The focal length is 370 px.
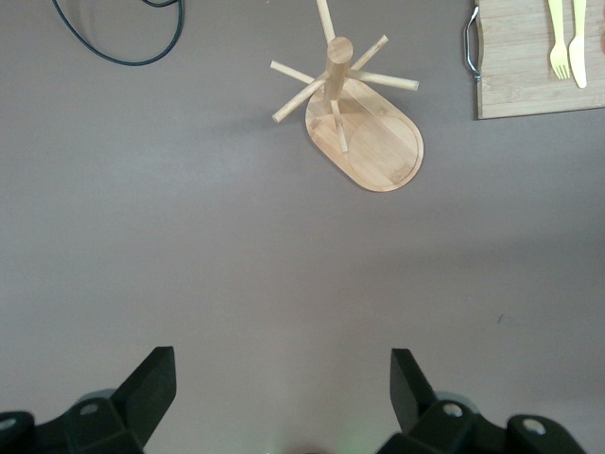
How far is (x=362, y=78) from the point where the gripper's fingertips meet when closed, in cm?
35.8

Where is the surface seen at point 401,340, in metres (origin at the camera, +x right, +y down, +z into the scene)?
(0.178, 0.203, 0.681)

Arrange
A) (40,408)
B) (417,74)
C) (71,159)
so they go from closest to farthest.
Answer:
1. (417,74)
2. (71,159)
3. (40,408)

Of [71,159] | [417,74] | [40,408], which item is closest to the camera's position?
[417,74]

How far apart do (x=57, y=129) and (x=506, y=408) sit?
975 mm

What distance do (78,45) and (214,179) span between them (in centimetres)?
32.2

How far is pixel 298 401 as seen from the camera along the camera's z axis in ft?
2.317

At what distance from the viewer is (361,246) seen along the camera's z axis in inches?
25.89

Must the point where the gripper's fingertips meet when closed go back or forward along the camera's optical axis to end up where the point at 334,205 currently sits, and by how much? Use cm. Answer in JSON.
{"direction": "forward", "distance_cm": 48.5}

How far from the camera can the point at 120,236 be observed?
670 millimetres

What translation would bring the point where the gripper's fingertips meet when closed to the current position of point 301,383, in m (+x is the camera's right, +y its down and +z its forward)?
(0.002, 0.230, 0.536)

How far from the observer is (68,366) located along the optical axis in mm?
711

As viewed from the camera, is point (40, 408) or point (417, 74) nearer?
point (417, 74)

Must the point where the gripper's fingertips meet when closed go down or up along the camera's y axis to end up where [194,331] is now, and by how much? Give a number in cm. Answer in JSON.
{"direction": "down", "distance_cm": 12.8}

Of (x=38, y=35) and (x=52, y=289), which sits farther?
(x=52, y=289)

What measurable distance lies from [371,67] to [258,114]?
0.675 feet

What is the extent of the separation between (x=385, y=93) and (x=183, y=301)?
518 mm

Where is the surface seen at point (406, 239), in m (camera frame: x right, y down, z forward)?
(0.181, 0.016, 0.653)

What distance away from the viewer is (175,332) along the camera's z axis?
0.693 meters

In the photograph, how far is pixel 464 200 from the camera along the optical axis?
640mm

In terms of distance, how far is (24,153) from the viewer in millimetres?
653

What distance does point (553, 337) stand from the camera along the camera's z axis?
670mm

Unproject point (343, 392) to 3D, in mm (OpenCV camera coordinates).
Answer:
(73, 311, 700)

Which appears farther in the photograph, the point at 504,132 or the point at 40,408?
the point at 40,408

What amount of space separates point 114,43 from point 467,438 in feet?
2.443

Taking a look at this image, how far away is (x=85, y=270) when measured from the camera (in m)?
0.681

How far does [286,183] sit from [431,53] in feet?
1.068
